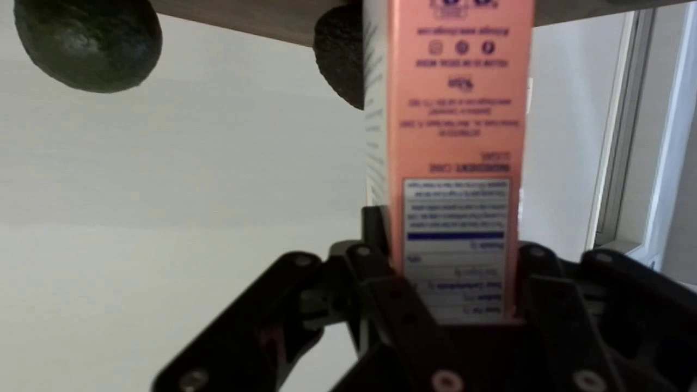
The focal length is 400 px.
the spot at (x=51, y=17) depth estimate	19 cm
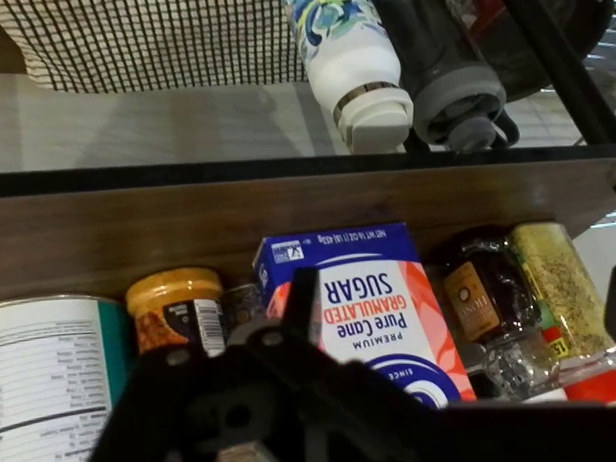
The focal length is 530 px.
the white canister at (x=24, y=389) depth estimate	28 cm
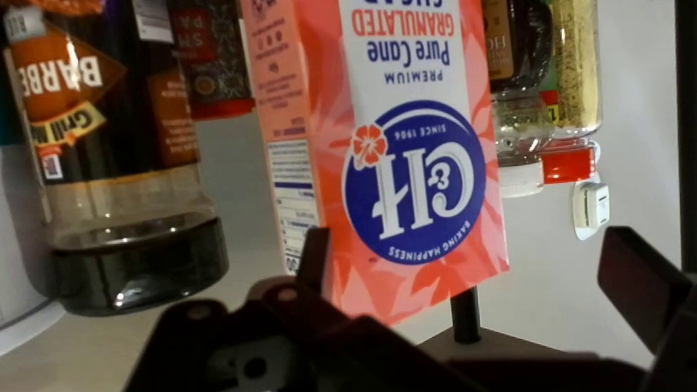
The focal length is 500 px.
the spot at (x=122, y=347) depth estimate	45 cm
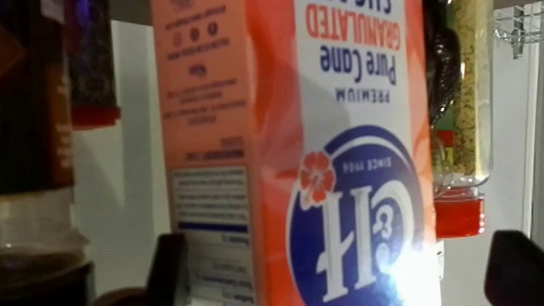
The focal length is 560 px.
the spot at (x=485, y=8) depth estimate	34 cm
